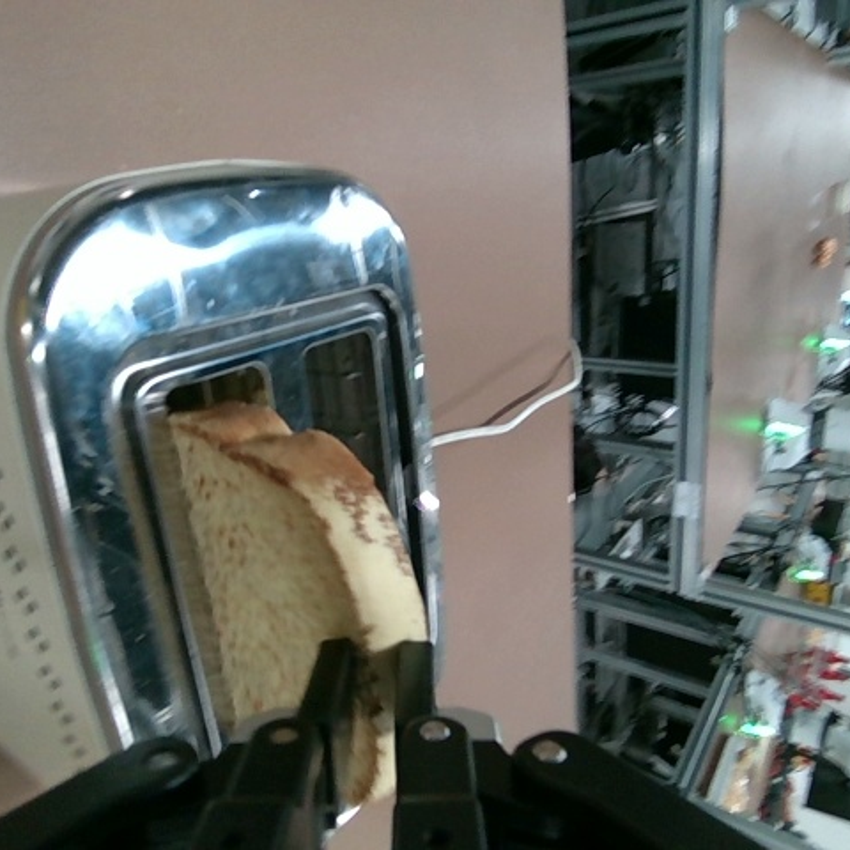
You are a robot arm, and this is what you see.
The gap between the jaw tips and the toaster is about 11.4cm.
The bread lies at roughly 16.1cm from the camera.
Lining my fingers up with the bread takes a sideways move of 1.7cm left.
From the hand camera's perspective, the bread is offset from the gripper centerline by 3.0cm up.
